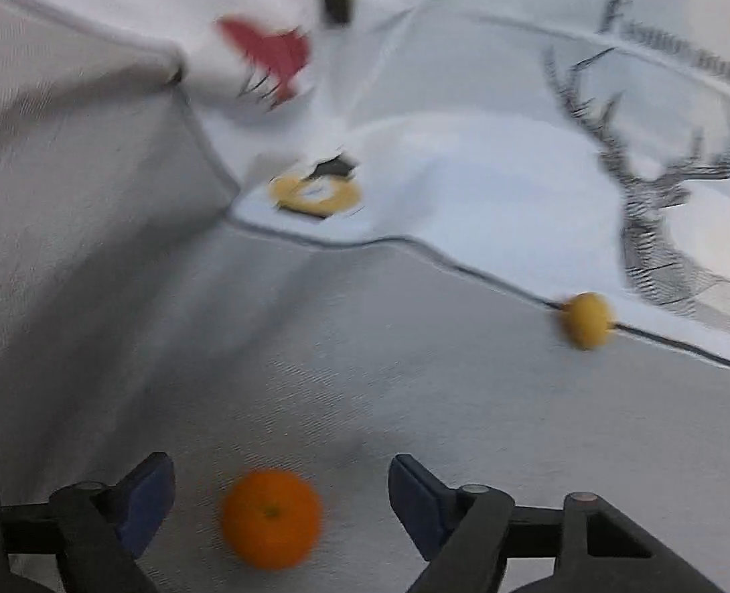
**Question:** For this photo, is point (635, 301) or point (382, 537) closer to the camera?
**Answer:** Point (382, 537).

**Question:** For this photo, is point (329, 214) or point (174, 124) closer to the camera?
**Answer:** Point (174, 124).

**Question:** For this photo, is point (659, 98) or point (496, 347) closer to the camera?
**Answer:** Point (496, 347).

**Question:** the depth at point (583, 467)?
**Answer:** 21.1 centimeters.

